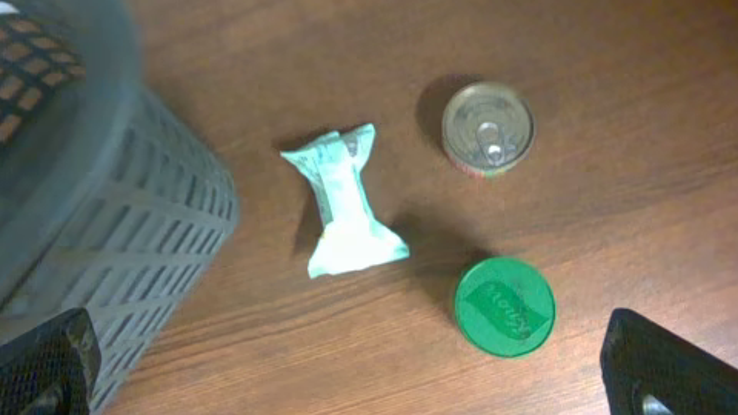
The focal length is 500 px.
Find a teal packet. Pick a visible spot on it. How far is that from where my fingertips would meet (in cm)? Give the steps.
Where the fingertips would meet: at (351, 335), depth ≈ 9.5 cm
Teal packet: at (359, 245), depth ≈ 40.1 cm
Ahead = object depth - fingertip depth = 40.1 - 9.5 = 30.6 cm
Right of the fingertips ≈ 0.6 cm
Down from the fingertips ≈ 4.0 cm
Total distance = √(ahead² + right² + down²) = √(30.6² + 0.6² + 4.0²) = 30.9 cm
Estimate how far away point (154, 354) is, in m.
0.435
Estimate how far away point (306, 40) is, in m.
0.493
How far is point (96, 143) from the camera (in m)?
0.183
